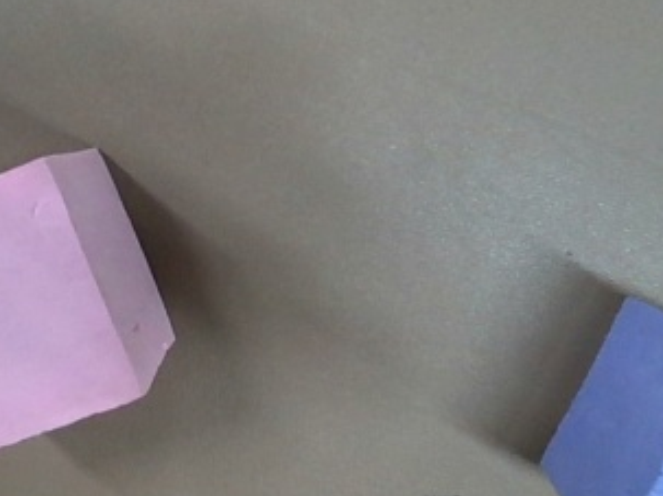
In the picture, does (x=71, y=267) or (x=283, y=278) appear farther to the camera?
(x=283, y=278)

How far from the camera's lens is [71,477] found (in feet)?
0.872

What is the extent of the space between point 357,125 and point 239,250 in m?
0.052

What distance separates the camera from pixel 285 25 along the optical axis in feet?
0.819

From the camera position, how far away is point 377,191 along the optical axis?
10.14 inches

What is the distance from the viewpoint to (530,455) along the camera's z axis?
0.271 meters

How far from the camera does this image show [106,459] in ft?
0.871

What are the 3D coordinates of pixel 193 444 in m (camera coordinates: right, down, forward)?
(-0.044, 0.062, 0.266)

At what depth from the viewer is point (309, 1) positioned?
0.249 metres

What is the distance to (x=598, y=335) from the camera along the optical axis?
0.267 meters

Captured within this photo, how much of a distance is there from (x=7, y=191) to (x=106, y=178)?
5.5 centimetres

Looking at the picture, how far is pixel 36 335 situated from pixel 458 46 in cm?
14.5

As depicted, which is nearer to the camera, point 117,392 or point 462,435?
point 117,392

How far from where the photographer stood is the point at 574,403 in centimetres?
26.8

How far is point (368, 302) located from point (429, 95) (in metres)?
0.065

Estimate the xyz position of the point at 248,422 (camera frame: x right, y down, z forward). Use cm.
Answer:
(-2.6, 5.4, 26.6)

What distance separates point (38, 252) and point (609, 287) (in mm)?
167

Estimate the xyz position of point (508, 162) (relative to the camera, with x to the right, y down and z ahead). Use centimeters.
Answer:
(5.2, -2.6, 25.8)

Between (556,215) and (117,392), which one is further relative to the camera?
(556,215)

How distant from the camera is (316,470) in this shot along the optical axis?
269mm

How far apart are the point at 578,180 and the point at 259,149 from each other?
9.5cm
